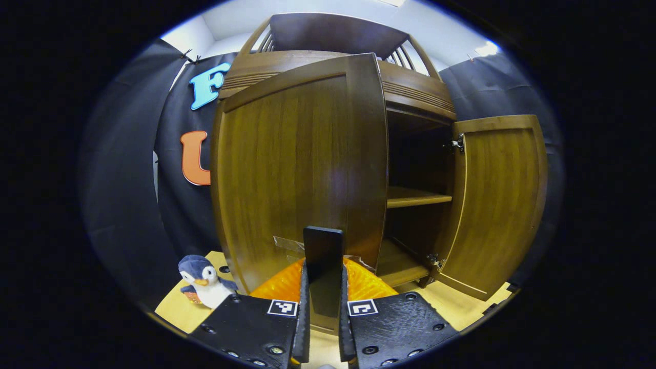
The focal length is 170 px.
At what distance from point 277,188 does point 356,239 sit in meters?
0.106

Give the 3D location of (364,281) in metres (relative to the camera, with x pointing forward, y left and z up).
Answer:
(0.093, -0.026, -0.072)

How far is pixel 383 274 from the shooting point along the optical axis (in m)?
0.416

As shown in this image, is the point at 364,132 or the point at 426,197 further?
the point at 426,197

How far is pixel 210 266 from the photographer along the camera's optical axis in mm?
279

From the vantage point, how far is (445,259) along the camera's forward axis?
0.311 metres

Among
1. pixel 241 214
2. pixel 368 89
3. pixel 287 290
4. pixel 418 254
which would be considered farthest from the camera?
pixel 418 254

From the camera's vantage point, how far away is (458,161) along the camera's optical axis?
0.288 meters

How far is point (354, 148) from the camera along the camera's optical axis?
0.137 metres

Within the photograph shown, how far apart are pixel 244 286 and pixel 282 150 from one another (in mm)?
330

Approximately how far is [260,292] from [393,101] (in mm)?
360

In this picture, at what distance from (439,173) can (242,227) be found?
1.537 ft

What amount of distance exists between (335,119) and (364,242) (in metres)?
0.132

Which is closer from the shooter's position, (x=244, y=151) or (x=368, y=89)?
(x=368, y=89)

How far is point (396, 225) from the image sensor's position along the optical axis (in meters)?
0.608

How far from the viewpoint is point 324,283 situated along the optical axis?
4.46 inches

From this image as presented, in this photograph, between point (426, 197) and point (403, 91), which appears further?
point (426, 197)

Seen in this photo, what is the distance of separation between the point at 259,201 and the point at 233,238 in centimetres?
11.5

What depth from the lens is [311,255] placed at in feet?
0.379

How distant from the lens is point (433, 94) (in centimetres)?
26.6

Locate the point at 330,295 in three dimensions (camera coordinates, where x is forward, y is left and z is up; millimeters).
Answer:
(112, -4, -105)

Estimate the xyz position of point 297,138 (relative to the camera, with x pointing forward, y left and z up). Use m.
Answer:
(0.162, 0.029, 0.058)

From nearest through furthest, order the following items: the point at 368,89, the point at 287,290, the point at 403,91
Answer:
1. the point at 287,290
2. the point at 368,89
3. the point at 403,91
